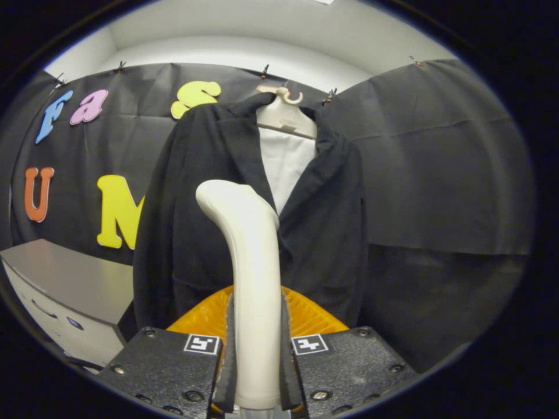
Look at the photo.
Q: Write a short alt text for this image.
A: A robot gripper holds a pale curved object in front of a dark jacket hung against a black curtain with colorful letters.
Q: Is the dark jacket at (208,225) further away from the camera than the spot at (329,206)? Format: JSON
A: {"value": false}
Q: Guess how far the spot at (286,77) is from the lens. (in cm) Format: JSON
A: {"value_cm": 70.6}
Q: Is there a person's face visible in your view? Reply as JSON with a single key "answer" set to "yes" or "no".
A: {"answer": "no"}
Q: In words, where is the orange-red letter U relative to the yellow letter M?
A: The orange-red U is to the left of the yellow M.
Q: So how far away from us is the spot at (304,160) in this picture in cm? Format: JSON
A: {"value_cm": 31.8}
